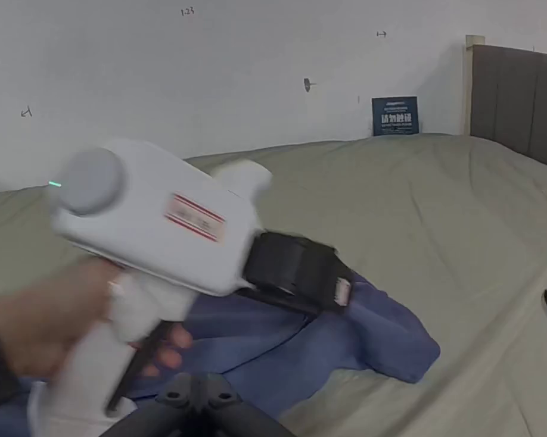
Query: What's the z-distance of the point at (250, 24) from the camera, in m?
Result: About 0.938 m.
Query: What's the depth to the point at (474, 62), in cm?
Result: About 95.8 cm.
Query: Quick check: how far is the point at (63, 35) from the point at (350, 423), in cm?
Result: About 122.9 cm.
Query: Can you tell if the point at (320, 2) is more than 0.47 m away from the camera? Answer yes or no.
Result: Yes.
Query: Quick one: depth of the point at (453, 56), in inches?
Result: About 41.0 in.
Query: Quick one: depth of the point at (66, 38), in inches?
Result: About 33.8 in.
